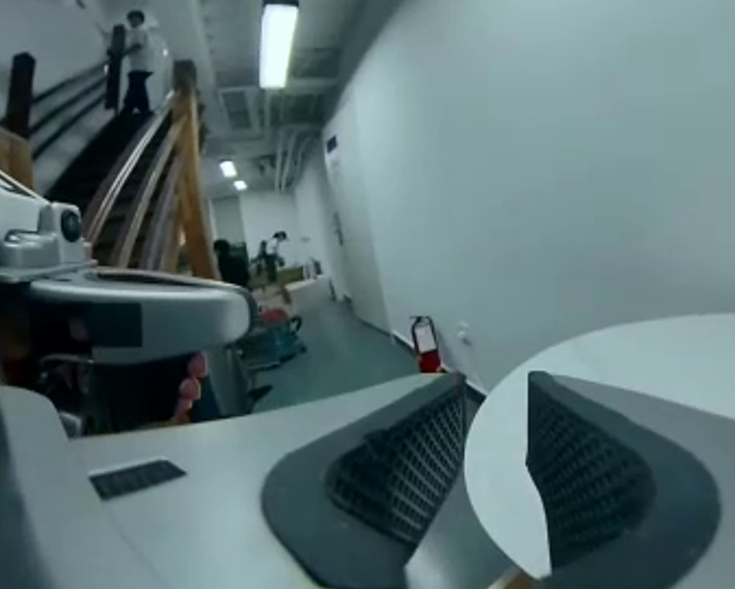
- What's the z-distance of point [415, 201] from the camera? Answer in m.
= 1.764
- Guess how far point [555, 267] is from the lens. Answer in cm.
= 90.7
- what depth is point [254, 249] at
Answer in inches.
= 192.2
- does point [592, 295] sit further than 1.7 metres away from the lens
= No
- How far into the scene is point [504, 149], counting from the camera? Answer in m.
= 0.961
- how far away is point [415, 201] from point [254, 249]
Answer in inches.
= 142.9
